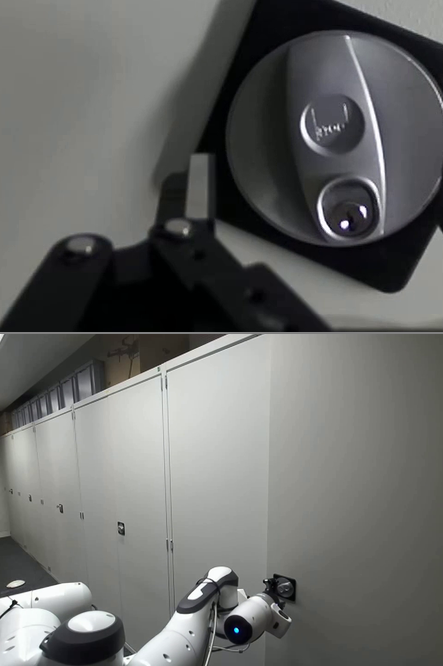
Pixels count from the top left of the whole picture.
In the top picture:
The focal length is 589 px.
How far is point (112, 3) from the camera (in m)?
0.228
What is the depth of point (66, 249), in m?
0.114
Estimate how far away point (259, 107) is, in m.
0.224
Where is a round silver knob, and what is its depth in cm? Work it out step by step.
Pixel: (339, 139)
Endpoints: (303, 242), (370, 35)
Span in the image = √((370 − 303)² + (242 − 35)²) = 218 px
True span ≈ 8.2 cm
Distance from the camera = focal length × true span ÷ span in the image = 589 × 8.2 ÷ 218 = 22.2 cm
